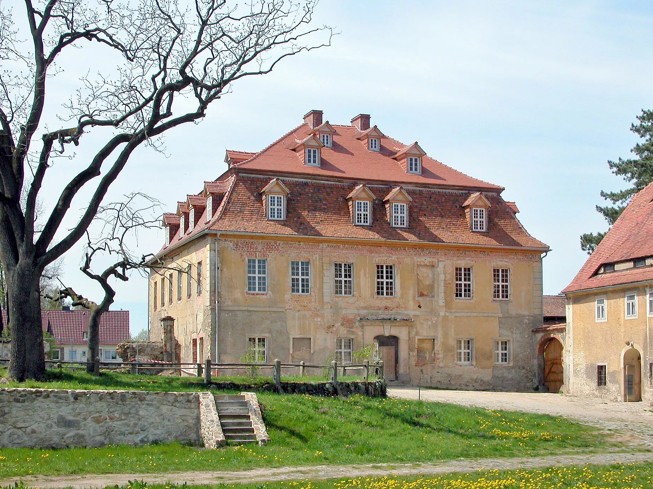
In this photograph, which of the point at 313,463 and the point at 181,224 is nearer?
the point at 313,463

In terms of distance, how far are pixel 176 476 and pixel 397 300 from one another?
2220 cm

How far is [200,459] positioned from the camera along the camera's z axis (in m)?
18.7

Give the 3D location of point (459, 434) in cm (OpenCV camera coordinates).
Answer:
(345, 493, 2296)

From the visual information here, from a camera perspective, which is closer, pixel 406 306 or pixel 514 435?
pixel 514 435

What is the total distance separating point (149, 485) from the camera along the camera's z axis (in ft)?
47.9

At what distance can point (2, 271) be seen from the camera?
1828 inches

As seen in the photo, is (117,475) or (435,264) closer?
(117,475)

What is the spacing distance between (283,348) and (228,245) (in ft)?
15.6

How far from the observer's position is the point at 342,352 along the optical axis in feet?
122

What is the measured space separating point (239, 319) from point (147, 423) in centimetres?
1447

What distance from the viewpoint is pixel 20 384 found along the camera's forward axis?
908 inches

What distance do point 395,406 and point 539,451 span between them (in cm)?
506

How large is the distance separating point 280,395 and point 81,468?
8514mm

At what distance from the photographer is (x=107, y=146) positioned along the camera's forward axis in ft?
83.6

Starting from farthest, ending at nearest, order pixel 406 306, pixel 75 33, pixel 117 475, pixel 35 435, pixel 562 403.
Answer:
pixel 406 306 > pixel 562 403 > pixel 75 33 > pixel 35 435 > pixel 117 475

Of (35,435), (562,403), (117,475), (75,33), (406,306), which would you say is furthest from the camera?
(406,306)

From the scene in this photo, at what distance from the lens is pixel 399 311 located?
38.1 metres

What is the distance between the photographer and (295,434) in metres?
21.5

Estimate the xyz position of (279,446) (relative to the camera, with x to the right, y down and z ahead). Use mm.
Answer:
(-1078, 4669, 20378)

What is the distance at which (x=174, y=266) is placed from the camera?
41.8m

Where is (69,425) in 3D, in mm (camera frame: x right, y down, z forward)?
(-5975, 4201, 20565)

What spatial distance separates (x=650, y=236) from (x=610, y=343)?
173 inches
